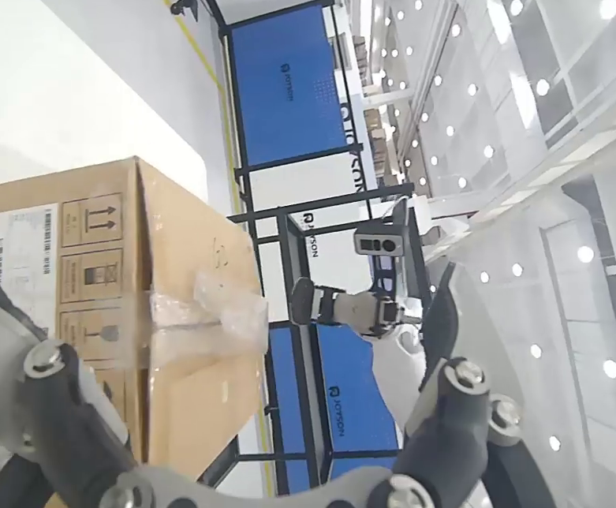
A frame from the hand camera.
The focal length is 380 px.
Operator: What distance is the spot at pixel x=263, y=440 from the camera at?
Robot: 3.15 m
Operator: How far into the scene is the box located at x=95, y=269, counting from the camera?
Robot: 0.23 m
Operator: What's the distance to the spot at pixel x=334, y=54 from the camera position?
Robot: 3.49 m
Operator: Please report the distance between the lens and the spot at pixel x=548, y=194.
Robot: 4.80 m
